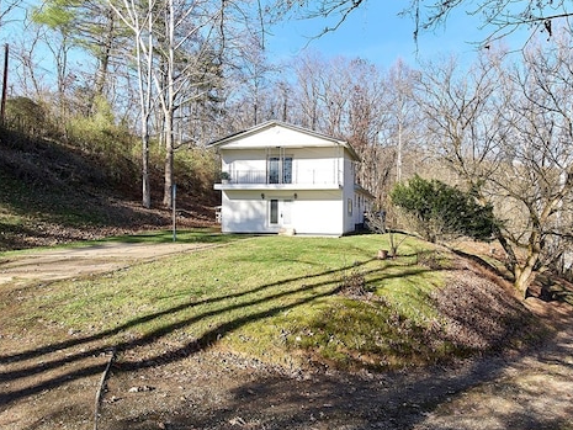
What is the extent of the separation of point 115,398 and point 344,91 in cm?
3537

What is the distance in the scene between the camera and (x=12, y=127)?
2142 centimetres

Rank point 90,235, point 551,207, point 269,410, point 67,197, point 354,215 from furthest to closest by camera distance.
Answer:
point 354,215
point 67,197
point 90,235
point 551,207
point 269,410

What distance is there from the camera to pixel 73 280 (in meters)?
9.05

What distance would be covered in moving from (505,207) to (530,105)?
28.1 feet

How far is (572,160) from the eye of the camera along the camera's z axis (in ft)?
41.1

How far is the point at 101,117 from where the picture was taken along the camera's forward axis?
2689cm

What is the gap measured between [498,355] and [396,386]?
148 inches

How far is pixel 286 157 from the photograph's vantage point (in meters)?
20.8

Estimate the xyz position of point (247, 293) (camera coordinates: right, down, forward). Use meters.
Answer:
(-0.79, 1.65, 8.22)

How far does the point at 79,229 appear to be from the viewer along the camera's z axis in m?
16.6

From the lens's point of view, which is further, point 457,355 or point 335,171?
point 335,171

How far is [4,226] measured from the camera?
14.0 m

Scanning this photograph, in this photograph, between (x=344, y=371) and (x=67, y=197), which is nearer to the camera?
(x=344, y=371)

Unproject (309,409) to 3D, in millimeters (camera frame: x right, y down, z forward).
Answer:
(308, 2448, 4832)

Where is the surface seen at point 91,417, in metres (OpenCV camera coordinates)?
(-2.04, 2.15, 4.34)

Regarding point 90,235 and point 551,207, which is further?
point 90,235

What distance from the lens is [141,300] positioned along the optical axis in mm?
7802

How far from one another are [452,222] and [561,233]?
15.3 feet

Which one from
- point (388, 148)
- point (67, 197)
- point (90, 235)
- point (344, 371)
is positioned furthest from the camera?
point (388, 148)

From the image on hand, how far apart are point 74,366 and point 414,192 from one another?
17.8 m

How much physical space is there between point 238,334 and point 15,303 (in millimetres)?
4247

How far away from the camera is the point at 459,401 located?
5478mm
